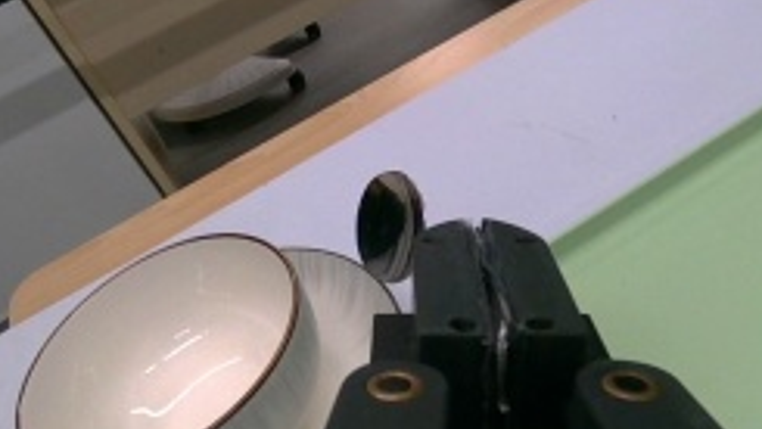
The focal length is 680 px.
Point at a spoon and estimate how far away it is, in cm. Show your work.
Location: (390, 225)
Edge pixels: (391, 172), (391, 281)
Apparent size = 281 − 172 = 109 px
True size ≈ 3.4 cm
Depth = focal length × true size / apparent size = 680 × 3.4 / 109 = 21.2 cm
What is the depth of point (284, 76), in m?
1.81
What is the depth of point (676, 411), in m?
0.07
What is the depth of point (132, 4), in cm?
126.0
